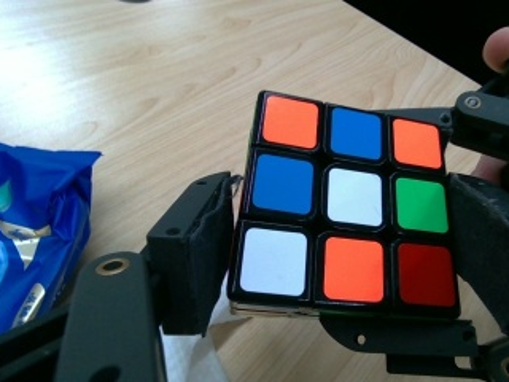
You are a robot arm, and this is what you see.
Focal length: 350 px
Q1. What depth would a depth sensor at the camera report for the cube (mm)?
A1. About 85 mm.

Q2. Does the cube measure wider than 30 mm across? (Y/N)
A2. Y

